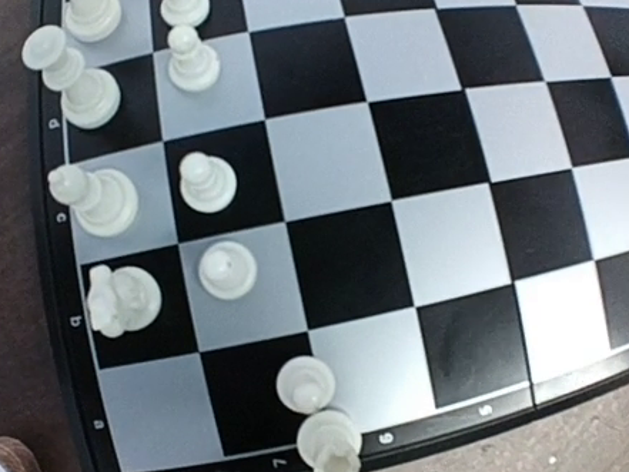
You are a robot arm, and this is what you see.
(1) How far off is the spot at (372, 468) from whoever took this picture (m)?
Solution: About 0.129 m.
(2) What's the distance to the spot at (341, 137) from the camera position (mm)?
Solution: Estimated at 141 mm.
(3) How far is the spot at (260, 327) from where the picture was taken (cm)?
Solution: 13.2 cm, roughly.
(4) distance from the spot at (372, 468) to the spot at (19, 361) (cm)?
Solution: Around 12.4 cm, point to point.
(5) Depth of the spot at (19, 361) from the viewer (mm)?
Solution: 143 mm.
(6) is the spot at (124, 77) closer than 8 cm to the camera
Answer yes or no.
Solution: No.
